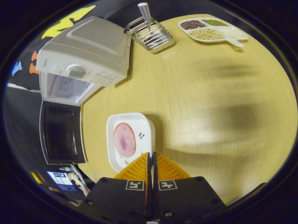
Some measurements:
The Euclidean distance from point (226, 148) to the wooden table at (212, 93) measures 0.098 m.
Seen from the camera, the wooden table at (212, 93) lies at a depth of 0.128 m.
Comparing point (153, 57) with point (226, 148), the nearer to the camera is point (226, 148).
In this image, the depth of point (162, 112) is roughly 0.178 m.
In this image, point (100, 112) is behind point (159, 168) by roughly 0.217 m.
